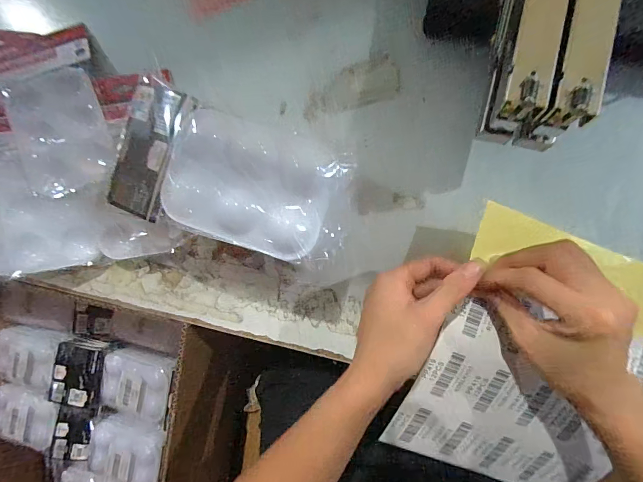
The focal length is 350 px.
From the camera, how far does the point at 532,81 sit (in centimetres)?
21.4

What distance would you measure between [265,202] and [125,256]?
0.649 feet

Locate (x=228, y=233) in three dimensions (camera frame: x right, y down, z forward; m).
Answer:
(-0.068, -0.006, 0.257)

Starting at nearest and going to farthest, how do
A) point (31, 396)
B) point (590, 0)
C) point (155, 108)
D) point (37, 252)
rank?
point (590, 0) → point (155, 108) → point (37, 252) → point (31, 396)

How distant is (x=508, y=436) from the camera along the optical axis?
1.012ft

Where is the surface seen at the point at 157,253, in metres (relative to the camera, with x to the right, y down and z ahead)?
(-0.167, 0.012, 0.357)

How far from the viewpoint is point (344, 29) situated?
35.6cm

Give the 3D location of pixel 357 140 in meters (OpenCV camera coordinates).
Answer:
(0.035, -0.098, 0.342)

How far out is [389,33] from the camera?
34.2cm

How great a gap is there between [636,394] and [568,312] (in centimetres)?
8.4

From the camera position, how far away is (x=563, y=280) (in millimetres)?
232

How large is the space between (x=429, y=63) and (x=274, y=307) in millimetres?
279

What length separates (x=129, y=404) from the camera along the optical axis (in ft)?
1.792

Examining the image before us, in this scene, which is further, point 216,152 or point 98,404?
point 98,404

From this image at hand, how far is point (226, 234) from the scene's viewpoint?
257mm

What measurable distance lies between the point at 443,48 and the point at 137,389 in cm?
60.9

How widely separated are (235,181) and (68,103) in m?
0.227

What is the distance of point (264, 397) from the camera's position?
0.498m

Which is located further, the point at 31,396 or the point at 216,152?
the point at 31,396

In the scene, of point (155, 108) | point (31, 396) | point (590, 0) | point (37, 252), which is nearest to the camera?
point (590, 0)

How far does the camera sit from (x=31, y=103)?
0.347 metres

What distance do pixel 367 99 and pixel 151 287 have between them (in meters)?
0.295

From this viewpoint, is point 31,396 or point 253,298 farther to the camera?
point 31,396
